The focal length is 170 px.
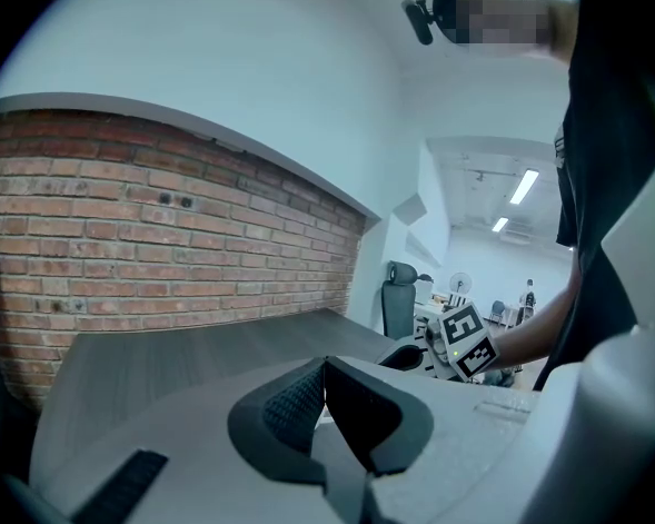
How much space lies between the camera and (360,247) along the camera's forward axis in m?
1.186

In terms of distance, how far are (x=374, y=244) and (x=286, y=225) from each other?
641 mm

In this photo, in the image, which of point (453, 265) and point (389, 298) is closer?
point (389, 298)

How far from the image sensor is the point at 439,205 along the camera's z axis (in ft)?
8.591

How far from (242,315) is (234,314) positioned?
0.040 m

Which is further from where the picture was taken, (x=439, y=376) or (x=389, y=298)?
(x=389, y=298)

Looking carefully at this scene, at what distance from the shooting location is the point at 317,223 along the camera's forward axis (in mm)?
854

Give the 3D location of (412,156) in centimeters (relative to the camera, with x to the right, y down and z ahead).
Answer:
(56.2, -71.3, 95.8)

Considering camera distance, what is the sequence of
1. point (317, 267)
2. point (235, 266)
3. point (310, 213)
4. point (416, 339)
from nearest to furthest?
point (416, 339) → point (235, 266) → point (310, 213) → point (317, 267)

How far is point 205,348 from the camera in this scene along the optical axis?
0.411 m

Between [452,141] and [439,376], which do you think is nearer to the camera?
[439,376]

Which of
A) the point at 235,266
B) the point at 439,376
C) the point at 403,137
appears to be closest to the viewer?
the point at 439,376

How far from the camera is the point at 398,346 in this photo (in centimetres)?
25.6

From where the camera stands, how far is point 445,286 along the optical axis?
13.359 feet

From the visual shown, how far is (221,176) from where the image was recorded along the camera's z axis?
1.598ft

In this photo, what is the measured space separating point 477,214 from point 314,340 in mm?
4958

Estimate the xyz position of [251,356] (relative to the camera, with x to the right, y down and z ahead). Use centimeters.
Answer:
(-23.4, 29.0, 44.7)

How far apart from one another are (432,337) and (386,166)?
3.702 feet

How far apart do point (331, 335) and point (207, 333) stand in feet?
1.627

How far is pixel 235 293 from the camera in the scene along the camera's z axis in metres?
0.602

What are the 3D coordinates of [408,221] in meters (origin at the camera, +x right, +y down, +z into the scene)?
(0.660, -0.331, 1.278)

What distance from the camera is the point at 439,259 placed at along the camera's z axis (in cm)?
348.5

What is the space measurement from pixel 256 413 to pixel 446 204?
4401mm
